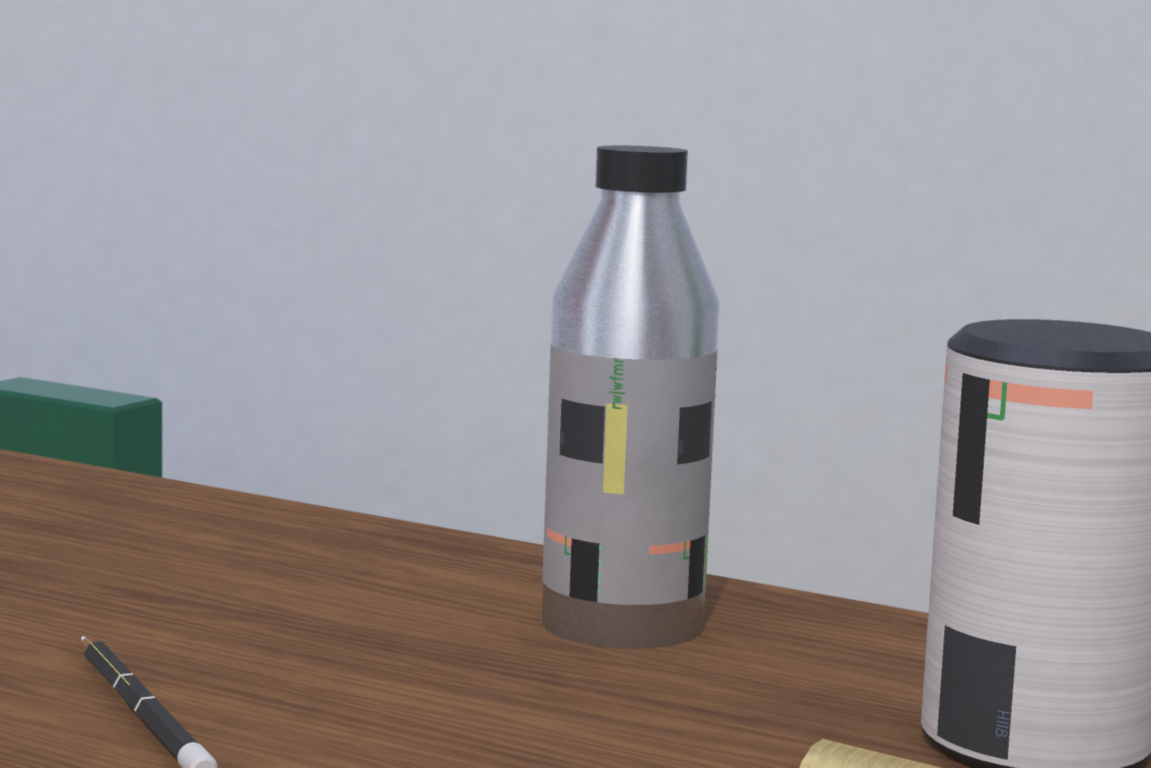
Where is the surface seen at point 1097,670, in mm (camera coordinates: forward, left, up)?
(576, -143, -78)

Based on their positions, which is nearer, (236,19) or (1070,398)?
(1070,398)

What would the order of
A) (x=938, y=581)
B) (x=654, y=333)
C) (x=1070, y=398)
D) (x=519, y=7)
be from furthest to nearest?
(x=519, y=7) → (x=654, y=333) → (x=938, y=581) → (x=1070, y=398)

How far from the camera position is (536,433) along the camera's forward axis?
3.233 metres

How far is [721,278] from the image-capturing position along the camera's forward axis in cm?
317.3

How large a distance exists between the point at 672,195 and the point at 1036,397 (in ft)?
0.544

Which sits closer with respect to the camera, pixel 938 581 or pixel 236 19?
pixel 938 581

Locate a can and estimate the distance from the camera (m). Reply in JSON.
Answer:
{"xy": [1042, 549], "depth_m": 0.570}

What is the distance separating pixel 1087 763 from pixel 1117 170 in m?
2.647

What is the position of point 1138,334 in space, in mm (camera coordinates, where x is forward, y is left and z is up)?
(598, -160, 14)

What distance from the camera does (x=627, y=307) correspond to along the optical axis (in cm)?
67.3

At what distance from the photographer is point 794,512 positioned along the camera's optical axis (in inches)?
127.17

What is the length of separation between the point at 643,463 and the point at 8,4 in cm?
270.0

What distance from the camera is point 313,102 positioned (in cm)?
316.4

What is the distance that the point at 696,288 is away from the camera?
0.683 m

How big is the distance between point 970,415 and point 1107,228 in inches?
104.20

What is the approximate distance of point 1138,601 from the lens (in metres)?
0.578

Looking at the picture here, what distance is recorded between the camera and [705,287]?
0.688 meters
